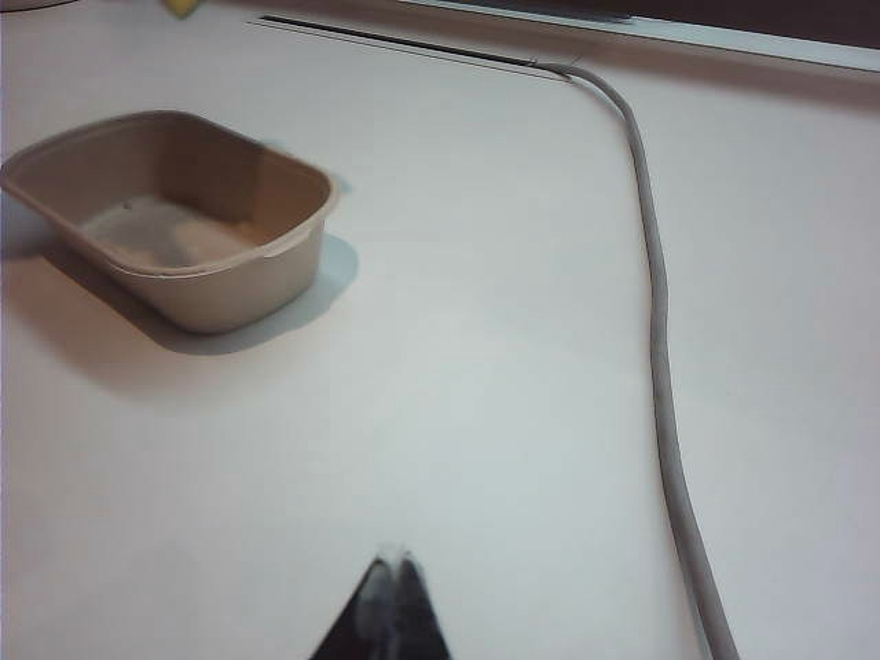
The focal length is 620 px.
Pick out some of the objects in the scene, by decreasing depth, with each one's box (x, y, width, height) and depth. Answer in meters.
brown cardboard bowl: [0, 111, 338, 222], 0.369 m
gray cable: [532, 63, 208, 597], 0.212 m

